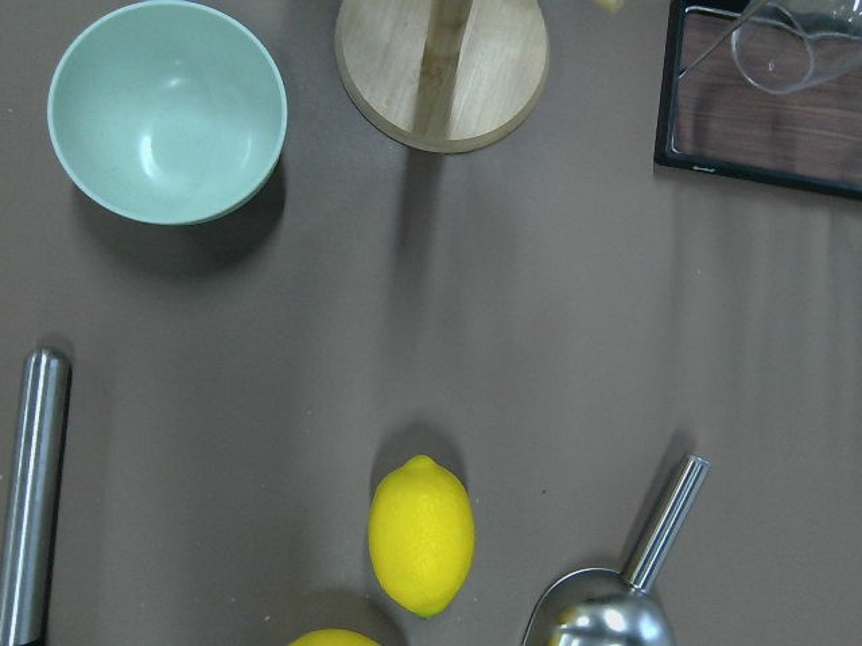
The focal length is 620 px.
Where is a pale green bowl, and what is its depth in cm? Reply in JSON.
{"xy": [169, 101], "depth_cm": 40.8}
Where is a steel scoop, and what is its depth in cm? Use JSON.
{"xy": [597, 606], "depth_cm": 39.8}
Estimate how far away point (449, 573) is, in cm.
35.4
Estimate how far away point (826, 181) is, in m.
0.453
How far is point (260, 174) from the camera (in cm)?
38.3
